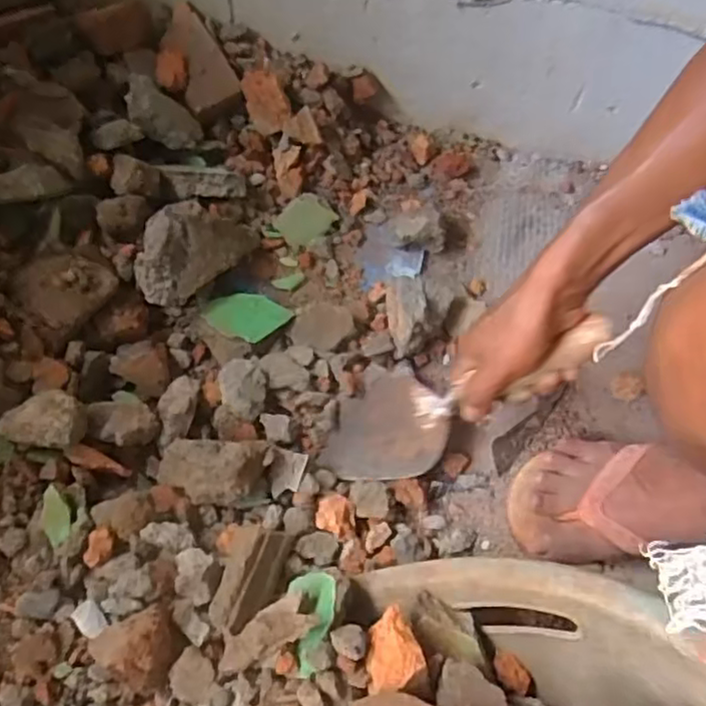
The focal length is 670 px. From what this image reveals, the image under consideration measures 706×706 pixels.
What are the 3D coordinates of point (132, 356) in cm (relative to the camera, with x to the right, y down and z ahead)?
(-19.0, 0.1, 57.8)

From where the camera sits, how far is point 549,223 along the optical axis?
2.473 ft

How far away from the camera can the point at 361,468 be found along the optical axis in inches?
22.80

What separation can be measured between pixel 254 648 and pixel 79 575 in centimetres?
14.3

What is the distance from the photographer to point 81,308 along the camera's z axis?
1.856ft

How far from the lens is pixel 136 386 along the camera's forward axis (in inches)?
23.04

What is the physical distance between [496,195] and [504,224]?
44 mm

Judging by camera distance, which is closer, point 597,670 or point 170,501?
point 597,670

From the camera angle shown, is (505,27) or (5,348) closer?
(5,348)

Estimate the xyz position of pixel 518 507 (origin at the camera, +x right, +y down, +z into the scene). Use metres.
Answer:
(0.134, 0.123, 0.559)

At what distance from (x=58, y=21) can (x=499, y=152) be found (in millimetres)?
506

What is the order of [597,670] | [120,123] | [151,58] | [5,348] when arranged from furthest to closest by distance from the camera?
[151,58], [120,123], [5,348], [597,670]

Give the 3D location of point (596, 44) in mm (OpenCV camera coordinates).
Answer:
(252, -320, 665)

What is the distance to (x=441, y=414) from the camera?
56.9 centimetres

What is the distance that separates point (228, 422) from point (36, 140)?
0.306m

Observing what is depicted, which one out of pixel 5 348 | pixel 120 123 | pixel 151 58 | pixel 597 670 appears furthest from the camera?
pixel 151 58

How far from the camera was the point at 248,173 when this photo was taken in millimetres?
703

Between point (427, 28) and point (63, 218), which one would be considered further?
point (427, 28)

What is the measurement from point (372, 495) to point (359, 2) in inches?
19.37

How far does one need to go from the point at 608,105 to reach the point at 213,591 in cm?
63.8

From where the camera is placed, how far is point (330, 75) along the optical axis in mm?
722

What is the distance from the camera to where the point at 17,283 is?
0.570 m

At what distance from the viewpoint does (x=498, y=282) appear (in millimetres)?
703
